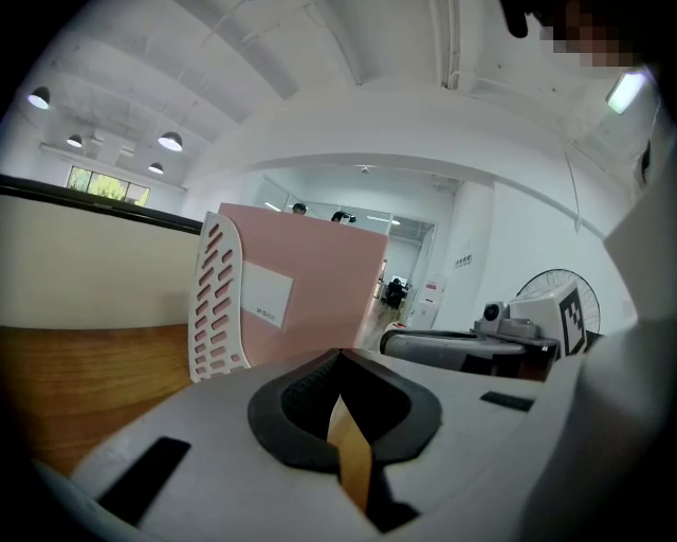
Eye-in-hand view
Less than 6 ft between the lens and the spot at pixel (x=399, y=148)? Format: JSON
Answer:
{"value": true}
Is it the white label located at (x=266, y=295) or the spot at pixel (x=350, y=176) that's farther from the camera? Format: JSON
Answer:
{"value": "spot at pixel (x=350, y=176)"}
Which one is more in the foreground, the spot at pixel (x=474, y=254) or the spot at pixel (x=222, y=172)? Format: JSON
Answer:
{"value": "spot at pixel (x=474, y=254)"}
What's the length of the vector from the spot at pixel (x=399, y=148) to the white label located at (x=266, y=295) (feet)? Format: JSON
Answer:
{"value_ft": 5.8}
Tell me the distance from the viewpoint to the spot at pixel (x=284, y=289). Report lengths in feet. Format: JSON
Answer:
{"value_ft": 0.5}
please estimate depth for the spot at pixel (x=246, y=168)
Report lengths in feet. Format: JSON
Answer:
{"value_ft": 7.6}
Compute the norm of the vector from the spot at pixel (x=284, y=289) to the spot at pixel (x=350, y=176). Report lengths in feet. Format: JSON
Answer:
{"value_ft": 12.5}
